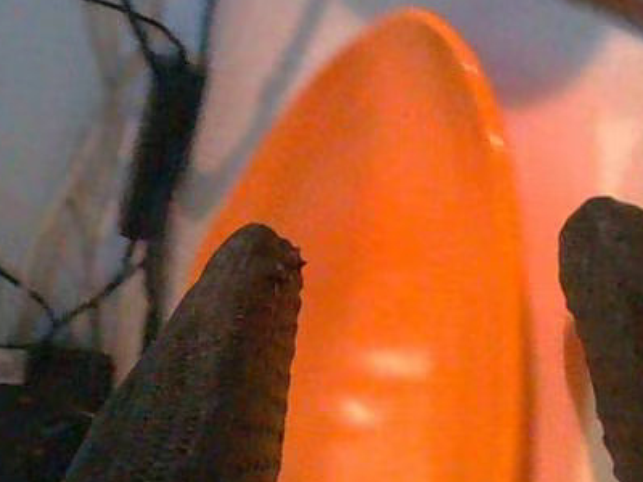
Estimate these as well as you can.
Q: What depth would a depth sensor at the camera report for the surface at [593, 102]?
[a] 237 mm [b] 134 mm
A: [b]
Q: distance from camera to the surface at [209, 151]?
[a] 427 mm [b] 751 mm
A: [a]
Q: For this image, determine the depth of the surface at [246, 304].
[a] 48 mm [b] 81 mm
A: [b]
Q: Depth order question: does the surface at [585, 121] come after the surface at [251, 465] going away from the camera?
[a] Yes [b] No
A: [a]
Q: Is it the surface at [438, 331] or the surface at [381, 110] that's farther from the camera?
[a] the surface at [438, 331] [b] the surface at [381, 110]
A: [b]
